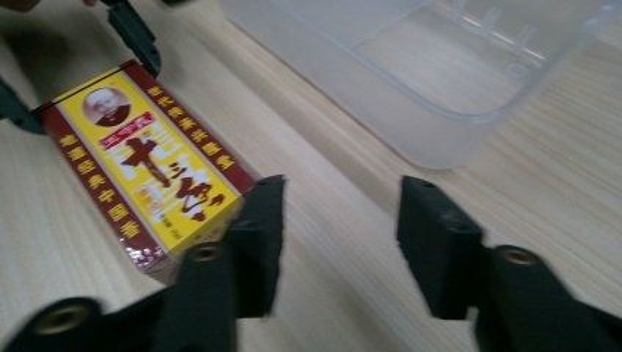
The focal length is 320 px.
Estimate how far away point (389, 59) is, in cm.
21.7
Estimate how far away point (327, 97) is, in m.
0.20
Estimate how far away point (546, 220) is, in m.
0.15
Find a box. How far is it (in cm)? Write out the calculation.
Pixel: (167, 182)
Endpoints: (95, 202), (194, 119)
Size in pixels = sqrt((194 - 95)^2 + (202 - 119)^2) = 129 px
Physical size: about 5.7 cm
Distance = focal length * physical size / size in pixels = 320 * 5.7 / 129 = 14.1 cm
